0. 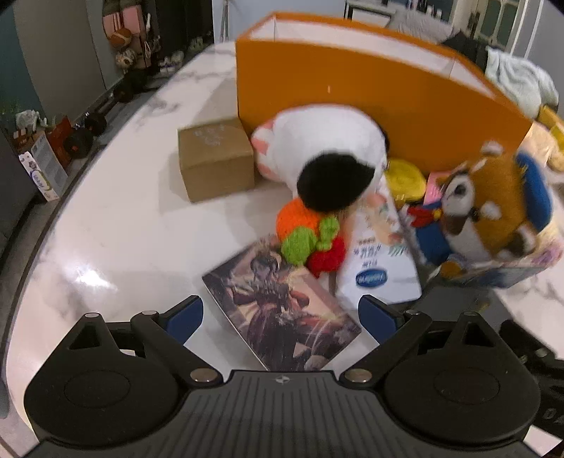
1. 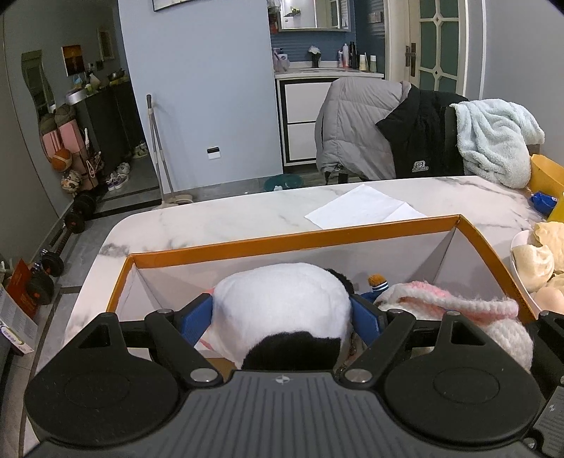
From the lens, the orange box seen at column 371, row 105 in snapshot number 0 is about 19 centimeters away.
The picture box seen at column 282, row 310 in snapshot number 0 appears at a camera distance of 14 centimeters.
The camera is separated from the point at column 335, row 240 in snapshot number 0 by 15 centimeters.
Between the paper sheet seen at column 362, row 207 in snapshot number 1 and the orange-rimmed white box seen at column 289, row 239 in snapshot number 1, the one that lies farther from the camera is the paper sheet.
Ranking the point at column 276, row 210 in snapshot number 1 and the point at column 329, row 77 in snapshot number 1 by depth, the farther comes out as the point at column 329, row 77 in snapshot number 1.
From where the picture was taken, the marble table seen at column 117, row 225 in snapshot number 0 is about 20 centimeters away.
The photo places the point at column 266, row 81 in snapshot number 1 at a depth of 145 centimeters.
